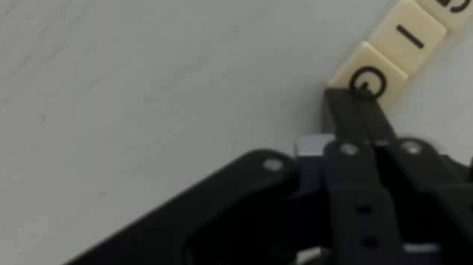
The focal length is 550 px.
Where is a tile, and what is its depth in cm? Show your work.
Location: (407, 36)
Endpoints: (388, 59), (428, 12)
Apparent span = √((428 − 388)² + (59 − 12)²) = 62 px
True span ≈ 1.9 cm
Distance = focal length × true span / apparent span = 550 × 1.9 / 62 = 16.9 cm
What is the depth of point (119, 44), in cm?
16.2
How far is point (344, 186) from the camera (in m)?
0.11
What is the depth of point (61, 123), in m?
0.16
